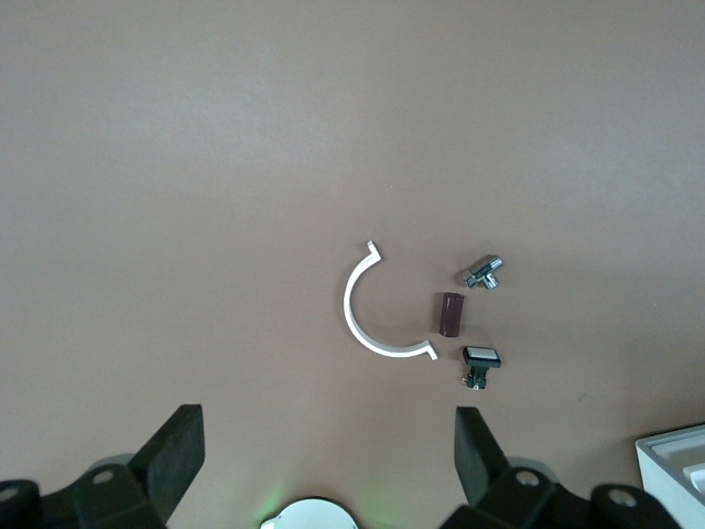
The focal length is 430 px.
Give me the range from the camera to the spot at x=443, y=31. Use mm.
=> 563 millimeters.
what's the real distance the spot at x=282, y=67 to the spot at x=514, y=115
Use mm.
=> 324 millimeters.
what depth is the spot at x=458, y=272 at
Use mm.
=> 628 millimeters.
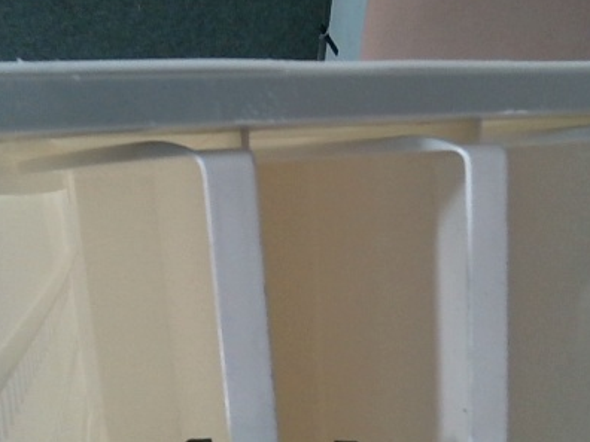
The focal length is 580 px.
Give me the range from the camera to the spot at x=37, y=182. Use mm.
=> 239 millimeters.
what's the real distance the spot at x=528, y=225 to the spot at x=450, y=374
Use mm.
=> 65 millimeters.
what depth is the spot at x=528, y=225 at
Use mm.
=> 195 millimeters.
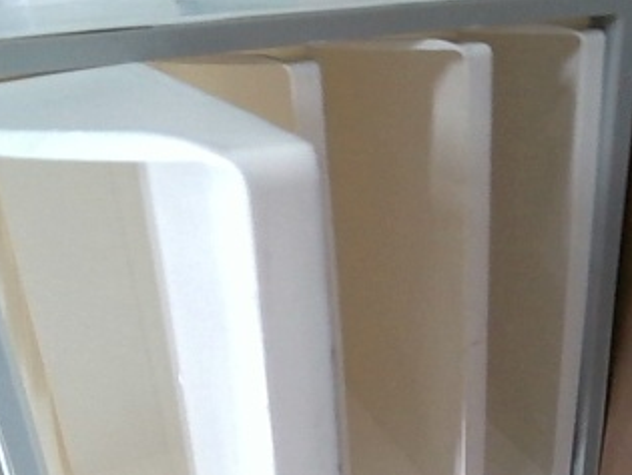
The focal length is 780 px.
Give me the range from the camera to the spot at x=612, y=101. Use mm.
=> 346 millimeters.
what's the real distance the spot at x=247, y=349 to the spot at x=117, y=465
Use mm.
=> 225 millimeters.
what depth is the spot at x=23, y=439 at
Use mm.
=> 278 millimeters.
